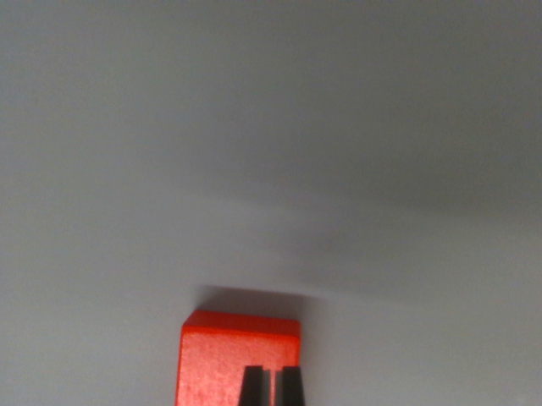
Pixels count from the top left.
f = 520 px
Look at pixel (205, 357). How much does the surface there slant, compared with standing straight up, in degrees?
87
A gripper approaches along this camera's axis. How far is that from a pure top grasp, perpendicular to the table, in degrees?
5
